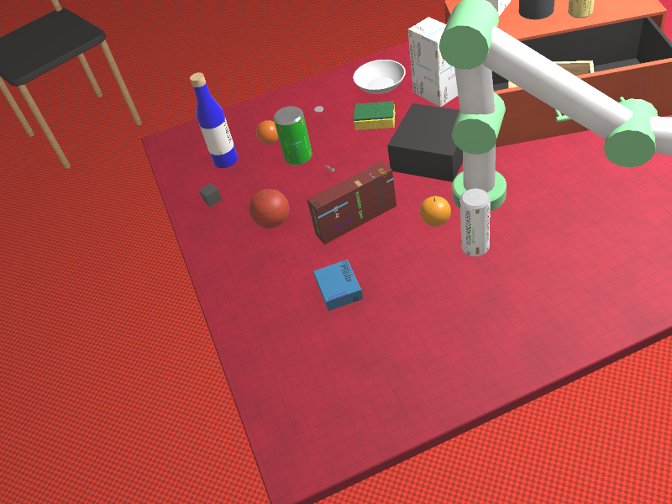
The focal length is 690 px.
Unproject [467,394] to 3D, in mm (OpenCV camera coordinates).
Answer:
(214, 232, 1124)

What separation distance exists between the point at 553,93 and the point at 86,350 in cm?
178.0

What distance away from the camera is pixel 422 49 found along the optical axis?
1581 millimetres

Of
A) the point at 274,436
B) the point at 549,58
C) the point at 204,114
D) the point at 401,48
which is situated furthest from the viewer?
the point at 401,48

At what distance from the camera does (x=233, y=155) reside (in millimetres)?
1613

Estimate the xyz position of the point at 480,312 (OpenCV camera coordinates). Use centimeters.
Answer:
(25.6, 10.8, 122.9)

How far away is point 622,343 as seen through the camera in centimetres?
114.3

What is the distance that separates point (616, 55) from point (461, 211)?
0.701m

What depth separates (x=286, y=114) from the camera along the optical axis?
1515mm

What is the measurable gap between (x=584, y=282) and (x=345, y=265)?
0.434 meters

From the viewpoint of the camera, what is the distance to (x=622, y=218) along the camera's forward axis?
1.327 meters

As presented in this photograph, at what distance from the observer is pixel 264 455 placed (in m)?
1.106

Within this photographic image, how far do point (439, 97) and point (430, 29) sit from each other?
0.156 metres

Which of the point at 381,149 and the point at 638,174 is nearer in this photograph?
the point at 638,174

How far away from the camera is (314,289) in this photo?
132.5cm

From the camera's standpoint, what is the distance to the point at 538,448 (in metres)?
1.858

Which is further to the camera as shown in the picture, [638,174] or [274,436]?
[638,174]

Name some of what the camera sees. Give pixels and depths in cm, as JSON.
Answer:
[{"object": "block", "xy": [210, 194], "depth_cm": 151.4}, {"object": "bottle", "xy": [213, 124], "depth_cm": 152.9}, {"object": "sponge", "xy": [374, 115], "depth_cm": 161.1}, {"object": "box", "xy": [338, 285], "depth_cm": 128.5}]
